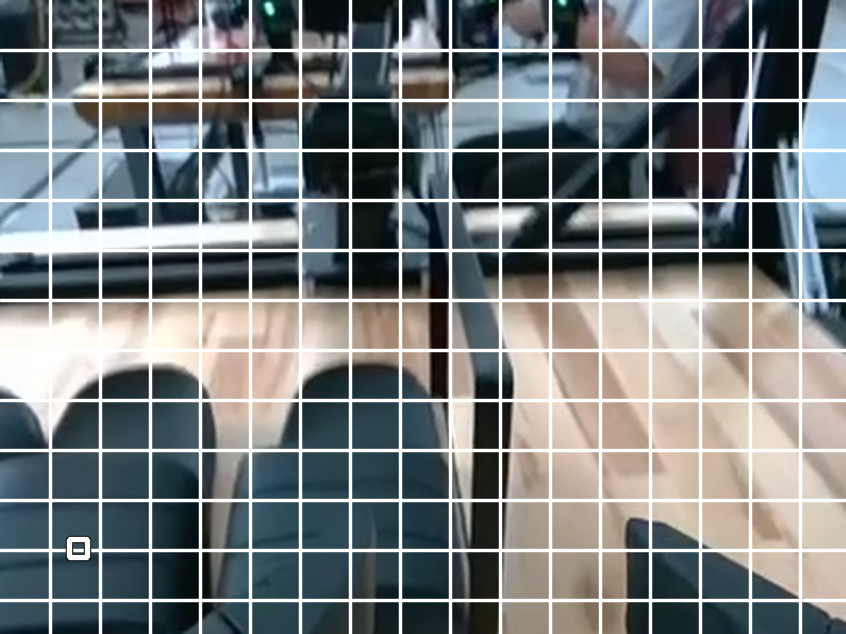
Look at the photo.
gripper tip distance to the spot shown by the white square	23 centimeters
